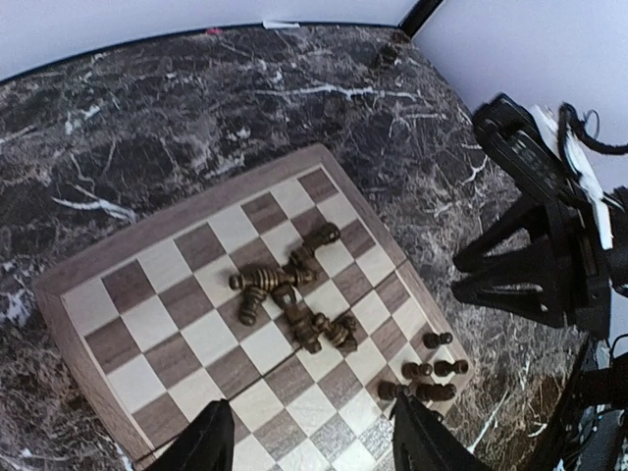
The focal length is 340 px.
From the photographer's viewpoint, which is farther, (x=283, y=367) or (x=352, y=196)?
(x=352, y=196)

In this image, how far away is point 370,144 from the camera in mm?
393

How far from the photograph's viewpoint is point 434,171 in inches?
16.76

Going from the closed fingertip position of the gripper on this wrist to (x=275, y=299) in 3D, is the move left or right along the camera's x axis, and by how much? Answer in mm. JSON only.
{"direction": "left", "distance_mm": 24}

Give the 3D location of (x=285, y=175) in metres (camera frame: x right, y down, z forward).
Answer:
(-0.018, -0.055, 0.296)

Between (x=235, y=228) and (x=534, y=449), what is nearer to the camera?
(x=235, y=228)

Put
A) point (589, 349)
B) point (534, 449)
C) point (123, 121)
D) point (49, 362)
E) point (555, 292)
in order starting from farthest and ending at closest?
point (589, 349), point (534, 449), point (123, 121), point (49, 362), point (555, 292)

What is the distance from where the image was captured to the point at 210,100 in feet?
1.07

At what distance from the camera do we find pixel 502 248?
1.407ft

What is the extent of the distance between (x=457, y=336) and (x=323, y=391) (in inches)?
7.36

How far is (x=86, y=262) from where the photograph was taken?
204 millimetres

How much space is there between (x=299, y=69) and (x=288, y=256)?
0.876ft

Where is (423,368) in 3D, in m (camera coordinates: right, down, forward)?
(0.096, 0.107, 0.248)

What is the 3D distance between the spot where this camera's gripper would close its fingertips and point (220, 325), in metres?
0.15

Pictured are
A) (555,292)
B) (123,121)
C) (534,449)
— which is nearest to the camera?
(555,292)

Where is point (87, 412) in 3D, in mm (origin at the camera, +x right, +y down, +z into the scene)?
(-157, 127, 185)

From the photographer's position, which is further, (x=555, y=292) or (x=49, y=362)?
(x=49, y=362)

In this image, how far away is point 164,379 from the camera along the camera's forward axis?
0.20 metres

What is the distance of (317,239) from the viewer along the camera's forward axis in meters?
0.27

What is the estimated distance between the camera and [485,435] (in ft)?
1.00

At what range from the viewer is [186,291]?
22.6 cm

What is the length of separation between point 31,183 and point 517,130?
13.60 inches

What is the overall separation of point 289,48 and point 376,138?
17.3 centimetres

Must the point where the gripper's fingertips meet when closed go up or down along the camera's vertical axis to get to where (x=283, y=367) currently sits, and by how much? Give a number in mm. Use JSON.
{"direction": "down", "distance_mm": 41}

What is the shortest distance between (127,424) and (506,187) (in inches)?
23.47

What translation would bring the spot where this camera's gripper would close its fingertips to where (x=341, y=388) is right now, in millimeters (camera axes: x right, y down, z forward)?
(26, 63, 150)

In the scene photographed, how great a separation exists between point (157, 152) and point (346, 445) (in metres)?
0.30
